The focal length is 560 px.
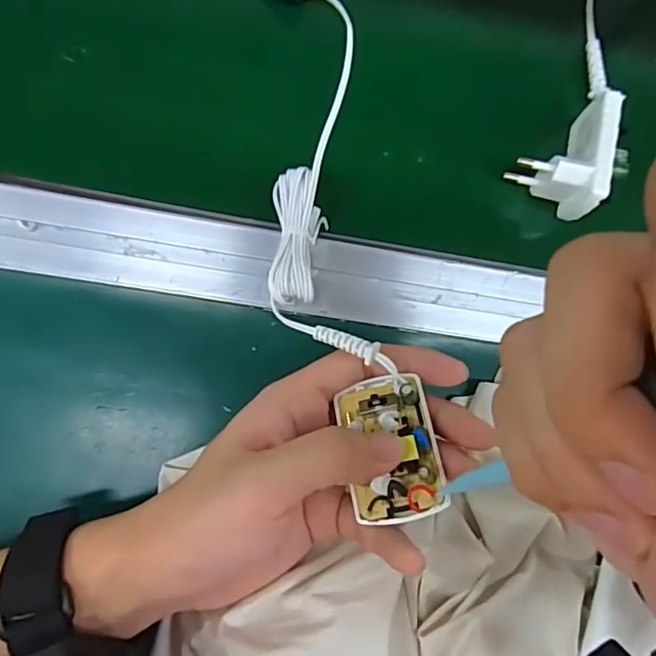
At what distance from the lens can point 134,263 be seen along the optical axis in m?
0.28

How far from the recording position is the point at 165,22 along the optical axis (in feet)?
1.48

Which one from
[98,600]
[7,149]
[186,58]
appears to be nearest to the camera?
[98,600]

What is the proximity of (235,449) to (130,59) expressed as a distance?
0.36 m

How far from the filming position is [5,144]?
370 millimetres

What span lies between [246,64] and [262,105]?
3.4 cm

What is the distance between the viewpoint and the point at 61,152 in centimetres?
40.4

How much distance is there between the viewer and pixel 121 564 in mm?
205

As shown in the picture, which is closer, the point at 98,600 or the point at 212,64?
the point at 98,600

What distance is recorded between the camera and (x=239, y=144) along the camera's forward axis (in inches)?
19.86

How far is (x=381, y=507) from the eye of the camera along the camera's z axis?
219 mm

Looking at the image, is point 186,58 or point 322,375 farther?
point 186,58

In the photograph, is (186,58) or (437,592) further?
(186,58)

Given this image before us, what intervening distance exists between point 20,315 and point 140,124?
0.24m

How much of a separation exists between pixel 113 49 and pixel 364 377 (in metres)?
0.34

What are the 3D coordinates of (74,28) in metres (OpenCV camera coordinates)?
(-0.176, -0.207, 0.400)

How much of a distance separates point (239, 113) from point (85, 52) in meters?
0.13

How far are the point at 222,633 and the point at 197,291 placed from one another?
0.16 metres

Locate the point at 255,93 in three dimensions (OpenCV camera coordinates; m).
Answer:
(-0.064, -0.206, 0.506)

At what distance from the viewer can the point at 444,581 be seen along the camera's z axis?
0.24 m

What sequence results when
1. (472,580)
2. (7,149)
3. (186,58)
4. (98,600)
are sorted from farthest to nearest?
(186,58) → (7,149) → (472,580) → (98,600)

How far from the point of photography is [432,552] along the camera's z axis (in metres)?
0.25

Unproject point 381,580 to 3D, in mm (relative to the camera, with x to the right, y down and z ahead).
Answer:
(23, 108, 230)
